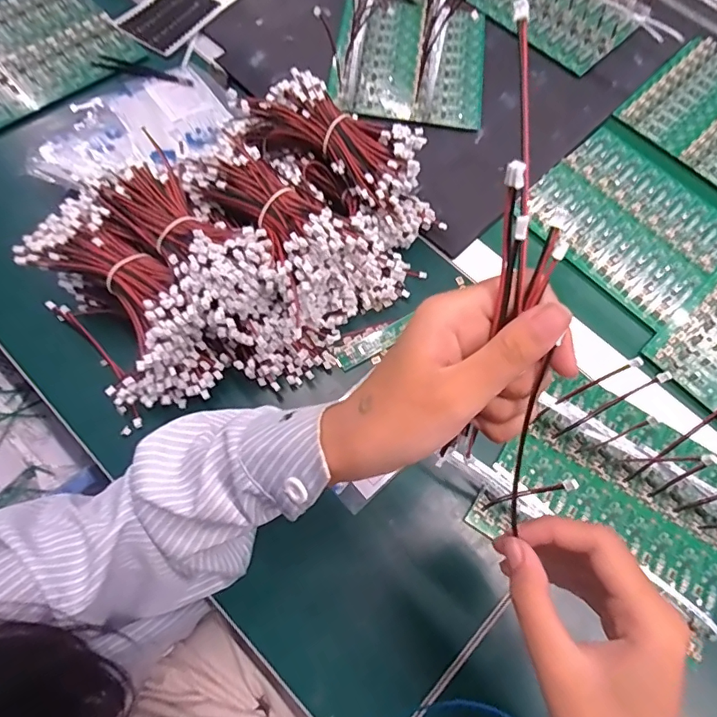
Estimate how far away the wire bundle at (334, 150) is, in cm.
46.7
